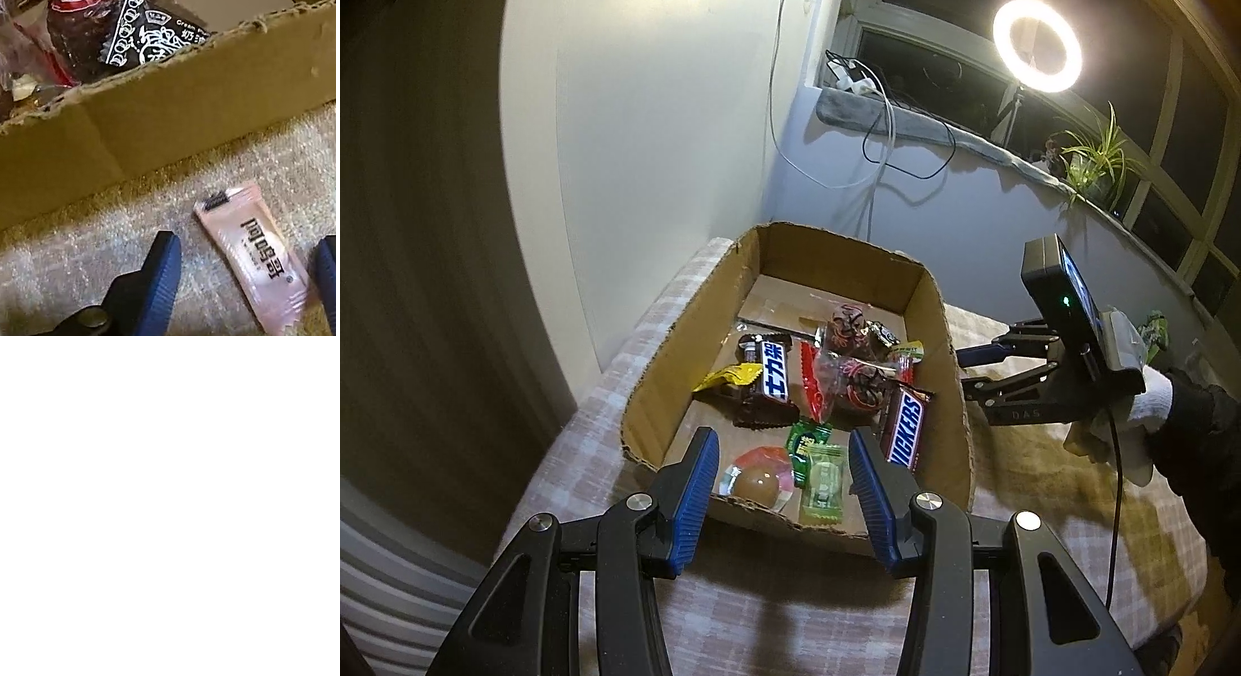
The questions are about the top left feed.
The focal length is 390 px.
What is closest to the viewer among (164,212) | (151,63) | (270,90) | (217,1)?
(151,63)

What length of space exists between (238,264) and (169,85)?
0.063m

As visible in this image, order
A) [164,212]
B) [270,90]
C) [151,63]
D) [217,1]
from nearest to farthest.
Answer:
1. [151,63]
2. [270,90]
3. [164,212]
4. [217,1]

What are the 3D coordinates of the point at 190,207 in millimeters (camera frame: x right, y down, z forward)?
(8, 13, 131)

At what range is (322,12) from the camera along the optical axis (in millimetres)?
81

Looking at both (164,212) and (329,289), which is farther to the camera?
(164,212)

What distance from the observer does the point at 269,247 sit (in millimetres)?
120

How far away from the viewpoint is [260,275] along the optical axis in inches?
4.58

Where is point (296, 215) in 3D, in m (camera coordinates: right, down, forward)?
(0.043, 0.016, 0.125)

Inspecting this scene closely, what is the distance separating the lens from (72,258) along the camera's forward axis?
5.05 inches

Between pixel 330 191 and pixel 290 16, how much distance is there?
0.071m

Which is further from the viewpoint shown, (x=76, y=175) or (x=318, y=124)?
(x=318, y=124)

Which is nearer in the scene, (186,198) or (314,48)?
(314,48)

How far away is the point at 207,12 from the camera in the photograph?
161mm

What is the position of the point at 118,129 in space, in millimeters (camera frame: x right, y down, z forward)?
(-12, -9, 95)

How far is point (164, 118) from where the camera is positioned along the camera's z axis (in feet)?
0.328

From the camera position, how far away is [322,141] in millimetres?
135

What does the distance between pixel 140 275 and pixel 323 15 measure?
80 mm

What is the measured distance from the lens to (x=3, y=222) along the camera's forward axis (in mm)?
121

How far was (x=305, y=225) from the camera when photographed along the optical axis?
0.405ft

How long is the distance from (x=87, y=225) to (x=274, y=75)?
7.9 centimetres

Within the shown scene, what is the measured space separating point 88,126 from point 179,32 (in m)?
0.058

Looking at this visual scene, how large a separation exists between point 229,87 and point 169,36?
1.61 inches
